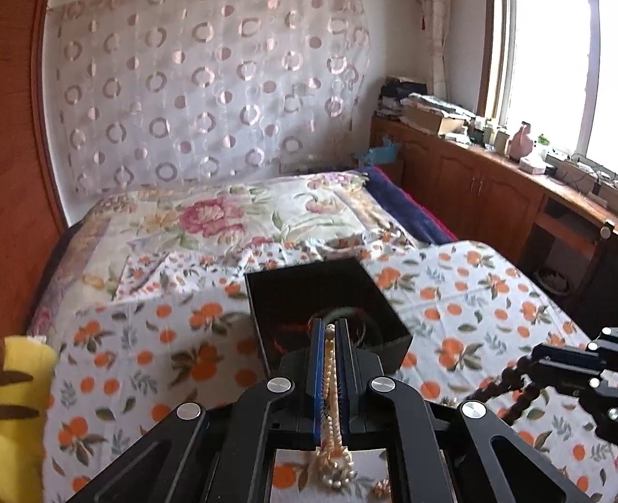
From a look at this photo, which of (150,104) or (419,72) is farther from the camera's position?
(419,72)

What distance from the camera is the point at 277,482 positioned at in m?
0.17

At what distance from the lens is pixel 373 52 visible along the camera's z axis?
1817 mm

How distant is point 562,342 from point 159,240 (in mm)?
1126

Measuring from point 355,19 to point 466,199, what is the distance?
1548 mm

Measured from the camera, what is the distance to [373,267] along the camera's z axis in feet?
1.33

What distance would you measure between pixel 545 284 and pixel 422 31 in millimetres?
2024

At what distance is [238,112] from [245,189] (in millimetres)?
874

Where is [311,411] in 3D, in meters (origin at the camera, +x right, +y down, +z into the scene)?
(0.000, 0.044, 0.071)

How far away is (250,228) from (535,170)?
135.9 centimetres

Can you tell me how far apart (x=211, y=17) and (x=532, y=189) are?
211.2 cm

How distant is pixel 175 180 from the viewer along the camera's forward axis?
1.90 metres

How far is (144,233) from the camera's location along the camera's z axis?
96.9 cm

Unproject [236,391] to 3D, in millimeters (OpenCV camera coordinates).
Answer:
(-70, 129, 243)

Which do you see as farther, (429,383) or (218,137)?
(218,137)

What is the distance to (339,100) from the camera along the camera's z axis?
195.6cm

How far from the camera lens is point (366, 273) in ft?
1.00

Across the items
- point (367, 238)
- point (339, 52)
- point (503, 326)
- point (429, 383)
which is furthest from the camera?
point (339, 52)

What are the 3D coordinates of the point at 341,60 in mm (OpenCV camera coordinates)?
(215, -1395, 1784)

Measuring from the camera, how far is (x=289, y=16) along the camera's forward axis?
1507 millimetres

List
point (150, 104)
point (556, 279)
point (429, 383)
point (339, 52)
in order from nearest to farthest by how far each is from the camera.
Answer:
point (429, 383), point (556, 279), point (150, 104), point (339, 52)

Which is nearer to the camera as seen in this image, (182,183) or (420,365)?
(420,365)

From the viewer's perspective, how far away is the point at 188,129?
5.728 ft
